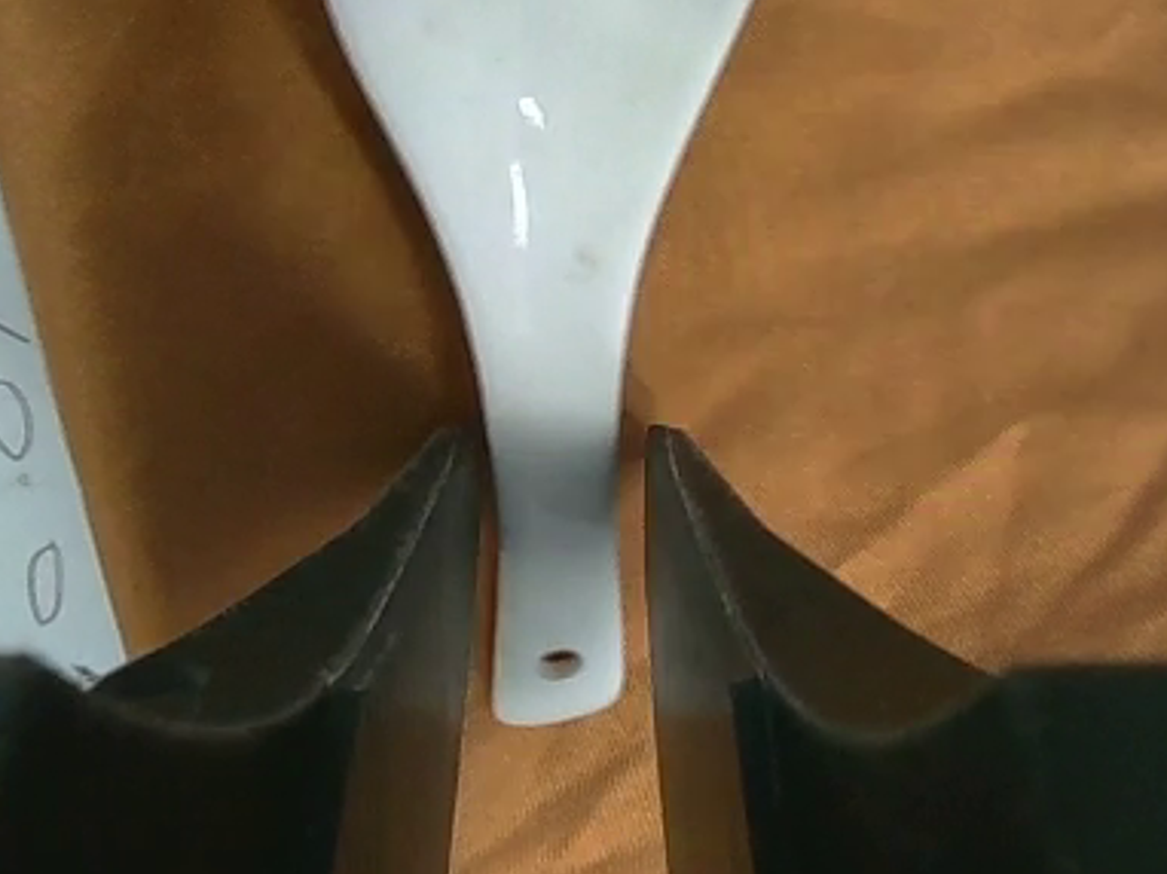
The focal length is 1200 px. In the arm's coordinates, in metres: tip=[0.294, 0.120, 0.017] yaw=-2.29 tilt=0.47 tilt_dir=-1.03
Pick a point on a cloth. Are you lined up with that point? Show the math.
Cloth: at (1098, 279)
Where the gripper would land: (561, 455)
Error right in the picture: about 0.070 m
Error up in the picture: about 0.017 m
Picture right, in the arm's axes = (cos(yaw), sin(yaw)) = (cos(-2.29), sin(-2.29)) = (-0.659, -0.752)
Picture up, in the arm's axes = (-sin(yaw), cos(yaw)) = (0.752, -0.659)
Move = error right * picture right + error up * picture up = 0.070 * (-0.659, -0.752) + 0.017 * (0.752, -0.659) = (-0.033, -0.064) m
New position = tip + move = (0.294, 0.120) + (-0.033, -0.064) = (0.261, 0.056) m
Length of the move = sqrt((-0.033)^2 + (-0.064)^2) = 0.072 m
Lined up (within 0.02 m)? 0.072 >= 0.02, so no
